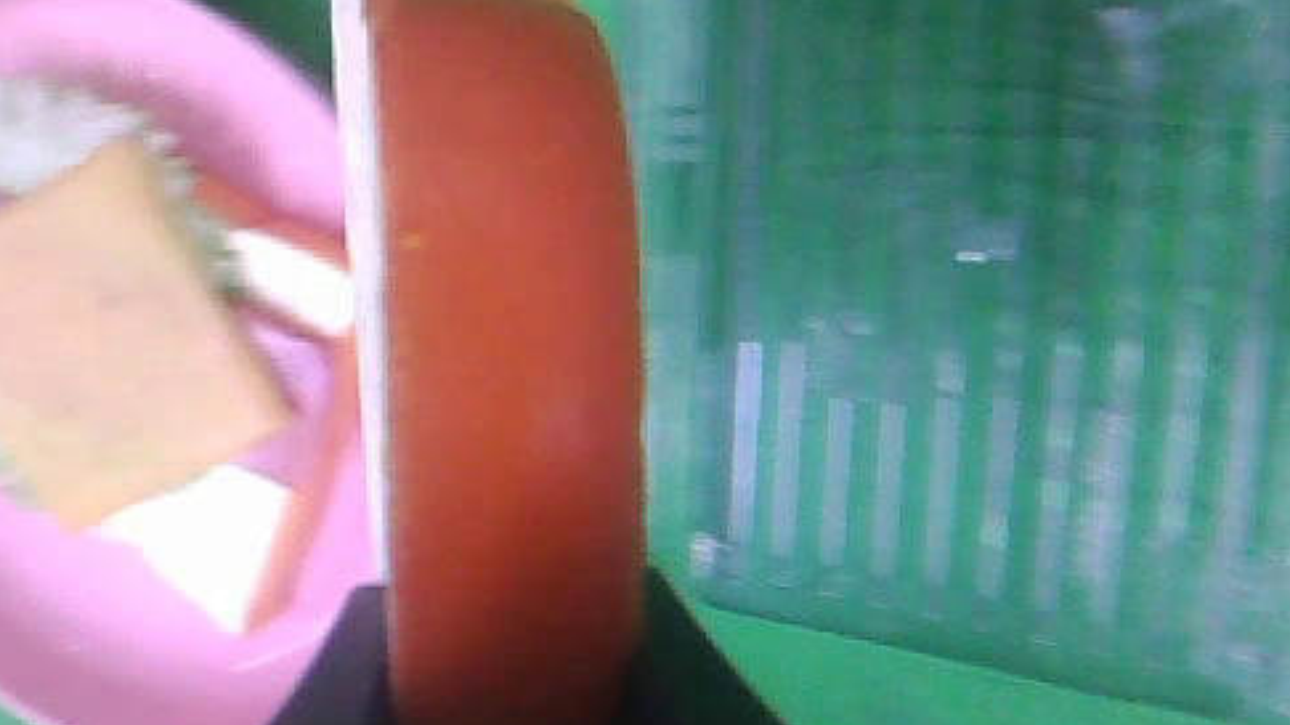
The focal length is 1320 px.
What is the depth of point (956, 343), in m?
0.29
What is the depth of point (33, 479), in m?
0.35
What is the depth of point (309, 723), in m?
0.09
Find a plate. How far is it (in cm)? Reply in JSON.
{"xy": [49, 617], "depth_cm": 38.6}
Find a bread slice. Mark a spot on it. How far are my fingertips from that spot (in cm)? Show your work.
Where the fingertips would meet: at (485, 676), depth ≈ 12.0 cm
Bread slice: at (102, 362), depth ≈ 32.8 cm
Forward = object depth - fingertip depth = 32.8 - 12.0 = 20.8 cm
Right of the fingertips ≈ -9.4 cm
Down from the fingertips ≈ -2.3 cm
Total distance = √(forward² + right² + down²) = √(20.8² + (-9.4)² + (-2.3)²) = 22.9 cm
